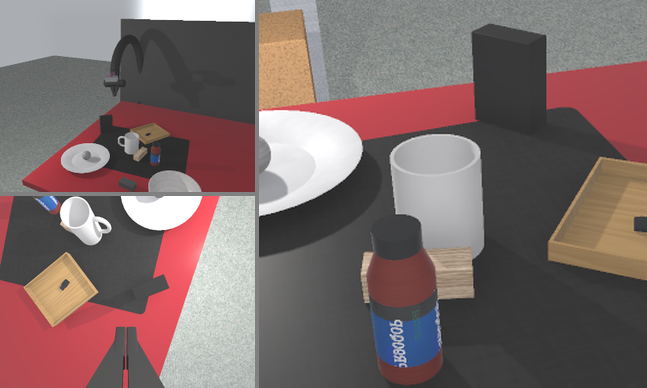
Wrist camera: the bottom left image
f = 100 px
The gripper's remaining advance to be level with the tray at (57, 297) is 19.3 cm.
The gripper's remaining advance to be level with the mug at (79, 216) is 25.9 cm.
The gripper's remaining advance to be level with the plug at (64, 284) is 20.3 cm.
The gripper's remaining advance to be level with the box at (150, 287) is 10.9 cm.
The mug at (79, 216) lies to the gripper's left.
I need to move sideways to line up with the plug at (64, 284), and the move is 18.3 cm left.
